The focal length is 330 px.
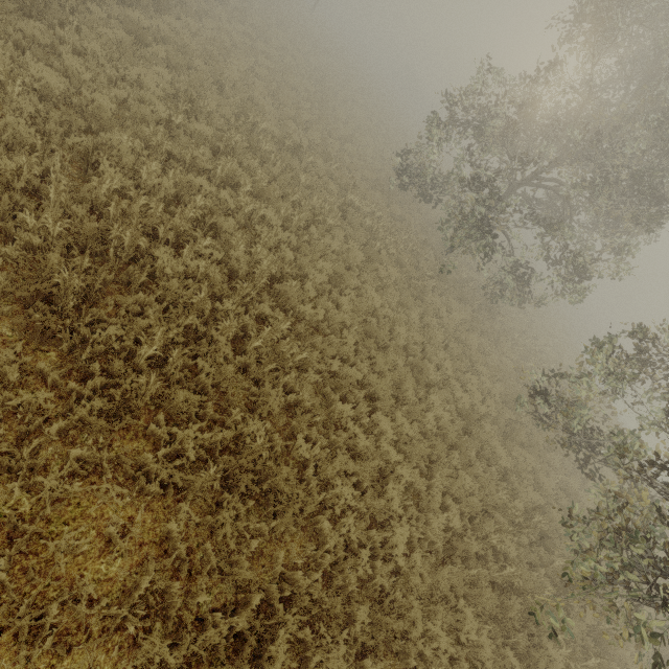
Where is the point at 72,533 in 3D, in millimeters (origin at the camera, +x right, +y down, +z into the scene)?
(-2738, 2082, 3498)

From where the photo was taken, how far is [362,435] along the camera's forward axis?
6582 millimetres

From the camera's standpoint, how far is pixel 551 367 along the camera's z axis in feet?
65.1

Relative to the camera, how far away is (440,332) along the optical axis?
1198 centimetres

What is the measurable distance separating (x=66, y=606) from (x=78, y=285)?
380cm

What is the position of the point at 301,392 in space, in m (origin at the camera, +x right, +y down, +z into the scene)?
(-0.67, 1.17, 6.76)

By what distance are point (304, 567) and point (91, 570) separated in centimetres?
287

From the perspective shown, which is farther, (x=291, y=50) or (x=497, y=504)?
(x=291, y=50)

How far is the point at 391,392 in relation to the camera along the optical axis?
8.73m

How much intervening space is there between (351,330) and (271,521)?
200 inches

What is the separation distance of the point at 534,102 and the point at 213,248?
15.8 m

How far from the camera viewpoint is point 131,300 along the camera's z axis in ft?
18.0

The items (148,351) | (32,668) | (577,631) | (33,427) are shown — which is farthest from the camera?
(577,631)

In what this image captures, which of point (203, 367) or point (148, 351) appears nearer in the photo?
point (148, 351)

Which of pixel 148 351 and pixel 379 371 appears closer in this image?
pixel 148 351

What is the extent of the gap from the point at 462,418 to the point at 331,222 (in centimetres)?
763

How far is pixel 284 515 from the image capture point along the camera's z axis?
4.91m

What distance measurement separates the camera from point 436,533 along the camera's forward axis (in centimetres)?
709

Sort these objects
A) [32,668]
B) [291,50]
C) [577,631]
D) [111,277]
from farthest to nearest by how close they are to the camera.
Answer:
[291,50] → [577,631] → [111,277] → [32,668]

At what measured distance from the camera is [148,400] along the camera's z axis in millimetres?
5102

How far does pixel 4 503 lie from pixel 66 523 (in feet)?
2.08

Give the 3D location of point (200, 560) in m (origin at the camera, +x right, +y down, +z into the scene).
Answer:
(-1.78, 2.99, 4.42)

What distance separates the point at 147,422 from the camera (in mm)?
4926
